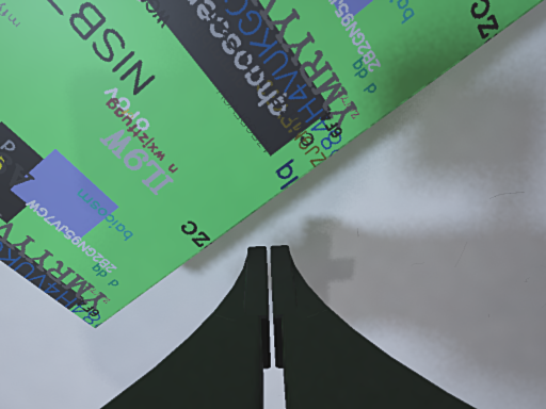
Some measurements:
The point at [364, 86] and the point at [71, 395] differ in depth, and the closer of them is the point at [364, 86].
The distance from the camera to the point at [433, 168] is 15 centimetres.
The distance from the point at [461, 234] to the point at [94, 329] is 18 centimetres.
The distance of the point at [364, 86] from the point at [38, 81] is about 7 centimetres.
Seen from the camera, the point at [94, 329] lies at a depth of 17 centimetres.
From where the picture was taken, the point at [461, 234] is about 16 centimetres away.
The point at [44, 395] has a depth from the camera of 18 centimetres.
